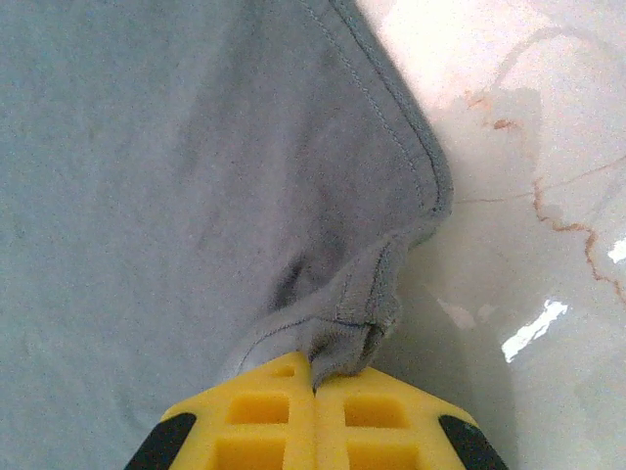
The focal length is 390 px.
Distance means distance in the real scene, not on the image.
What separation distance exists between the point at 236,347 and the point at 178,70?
0.365 ft

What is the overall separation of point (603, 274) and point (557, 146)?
0.039 meters

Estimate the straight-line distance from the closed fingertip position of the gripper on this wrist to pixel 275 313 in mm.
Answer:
55

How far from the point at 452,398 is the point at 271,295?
0.075 metres

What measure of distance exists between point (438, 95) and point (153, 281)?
13.8 centimetres

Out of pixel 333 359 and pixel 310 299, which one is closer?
pixel 333 359

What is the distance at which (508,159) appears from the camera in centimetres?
11.2

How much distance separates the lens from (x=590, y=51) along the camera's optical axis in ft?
0.323

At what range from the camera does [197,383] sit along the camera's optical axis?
17.2 cm

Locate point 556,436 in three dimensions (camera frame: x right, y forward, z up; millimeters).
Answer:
(81, 125, -66)

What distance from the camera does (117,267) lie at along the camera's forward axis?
17.8 centimetres

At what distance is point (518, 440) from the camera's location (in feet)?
0.427

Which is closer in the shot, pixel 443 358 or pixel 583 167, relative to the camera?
pixel 583 167

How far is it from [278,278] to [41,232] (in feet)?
0.428

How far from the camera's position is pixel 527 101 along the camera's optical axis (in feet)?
0.349

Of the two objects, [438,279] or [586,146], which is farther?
[438,279]

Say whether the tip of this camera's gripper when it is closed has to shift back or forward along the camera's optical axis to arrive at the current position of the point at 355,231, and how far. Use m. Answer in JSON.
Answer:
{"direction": "forward", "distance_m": 0.037}

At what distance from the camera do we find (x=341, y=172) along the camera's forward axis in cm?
13.0

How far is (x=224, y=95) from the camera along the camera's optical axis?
139mm

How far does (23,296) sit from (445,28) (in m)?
0.231

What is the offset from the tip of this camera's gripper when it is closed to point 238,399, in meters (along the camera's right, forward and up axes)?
(-0.015, -0.024, 0.003)

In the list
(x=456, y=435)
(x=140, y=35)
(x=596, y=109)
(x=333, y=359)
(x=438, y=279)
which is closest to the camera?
(x=456, y=435)

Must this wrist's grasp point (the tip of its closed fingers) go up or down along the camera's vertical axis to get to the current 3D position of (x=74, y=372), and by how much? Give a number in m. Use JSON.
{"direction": "down", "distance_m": 0.040}

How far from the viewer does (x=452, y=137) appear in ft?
0.379

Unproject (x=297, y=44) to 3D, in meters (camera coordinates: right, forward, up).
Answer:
(-0.004, 0.127, 0.063)

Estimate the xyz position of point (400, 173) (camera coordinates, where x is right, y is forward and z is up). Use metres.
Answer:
(0.028, 0.122, 0.019)

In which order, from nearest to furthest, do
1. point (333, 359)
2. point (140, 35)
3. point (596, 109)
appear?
point (333, 359)
point (596, 109)
point (140, 35)
